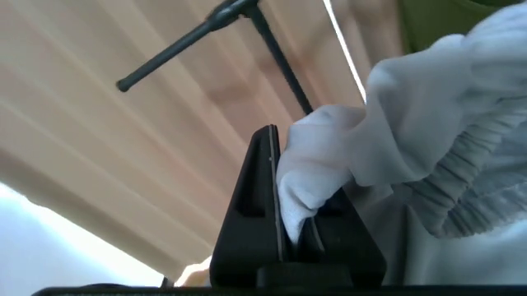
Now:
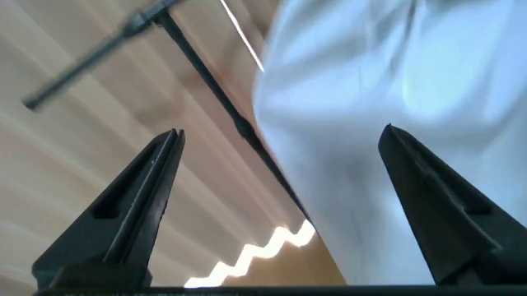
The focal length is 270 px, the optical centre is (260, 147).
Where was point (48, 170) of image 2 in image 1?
[131, 133]
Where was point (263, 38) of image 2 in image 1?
[359, 27]
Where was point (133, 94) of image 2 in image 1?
[211, 74]
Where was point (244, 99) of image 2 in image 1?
[321, 89]
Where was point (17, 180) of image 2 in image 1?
[107, 137]
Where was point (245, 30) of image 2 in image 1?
[339, 16]
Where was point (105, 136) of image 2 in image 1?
[181, 109]
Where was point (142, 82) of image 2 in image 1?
[221, 62]
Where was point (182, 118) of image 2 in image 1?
[254, 102]
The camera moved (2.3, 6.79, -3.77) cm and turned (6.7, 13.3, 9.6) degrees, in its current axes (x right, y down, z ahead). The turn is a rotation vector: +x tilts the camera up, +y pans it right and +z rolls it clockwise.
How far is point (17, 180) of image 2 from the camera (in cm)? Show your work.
Match in image 1: (107, 137)
Lens distortion: small
Corrected for the turn = (107, 137) rotated by (-6.7, -13.3, -9.6) degrees = (11, 206)
Disparity in y = 206 − 180 = 26 px
Pixels from centre = 206 − 147 = 59 px
Depth = (focal length × move down − pixels from centre × move ahead) ÷ disparity = (270 × 6.79 − 59 × (-3.77)) ÷ 26 = (1833.3 − (-222.43)) ÷ 26 = 2055.73 ÷ 26 = 79.1 cm
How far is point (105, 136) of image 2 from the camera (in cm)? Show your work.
Match in image 1: (181, 109)
Lens distortion: small
Corrected for the turn = (181, 109) rotated by (-6.7, -13.3, -9.6) degrees = (104, 159)
Disparity in y = 159 − 136 = 23 px
Pixels from centre = 159 − 147 = 12 px
Depth = (focal length × move down − pixels from centre × move ahead) ÷ disparity = (270 × 6.79 − 12 × (-3.77)) ÷ 23 = (1833.3 − (-45.24)) ÷ 23 = 1878.54 ÷ 23 = 81.7 cm
